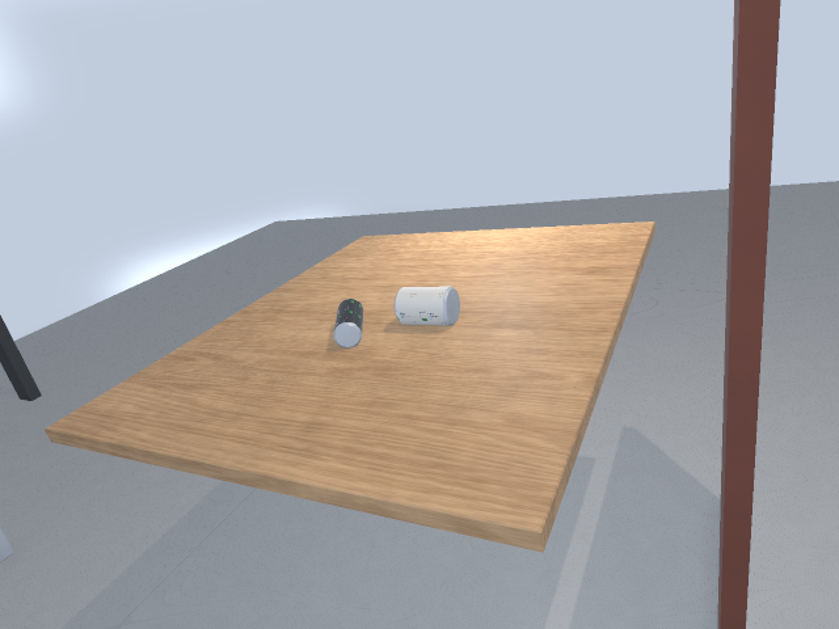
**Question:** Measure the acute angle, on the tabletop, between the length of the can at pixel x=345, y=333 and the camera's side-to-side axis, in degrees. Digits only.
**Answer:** 86

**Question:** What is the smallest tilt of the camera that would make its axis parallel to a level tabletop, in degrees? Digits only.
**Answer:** 22

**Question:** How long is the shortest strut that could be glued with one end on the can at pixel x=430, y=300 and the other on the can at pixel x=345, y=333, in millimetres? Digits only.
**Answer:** 67

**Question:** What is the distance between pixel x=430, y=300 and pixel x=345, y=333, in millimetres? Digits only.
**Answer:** 170

